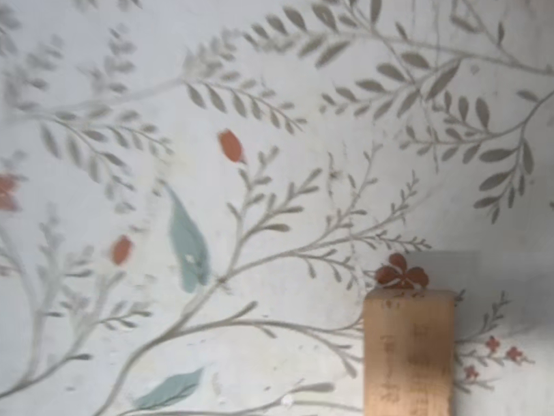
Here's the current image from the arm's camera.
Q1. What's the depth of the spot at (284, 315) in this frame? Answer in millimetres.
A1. 146 millimetres

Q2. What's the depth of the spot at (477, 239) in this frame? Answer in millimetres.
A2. 121 millimetres

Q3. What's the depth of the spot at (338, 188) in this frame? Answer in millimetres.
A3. 137 millimetres

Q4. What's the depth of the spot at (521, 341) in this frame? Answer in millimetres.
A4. 116 millimetres

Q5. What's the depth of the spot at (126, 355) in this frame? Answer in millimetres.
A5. 170 millimetres

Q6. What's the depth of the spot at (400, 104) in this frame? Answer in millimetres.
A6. 129 millimetres

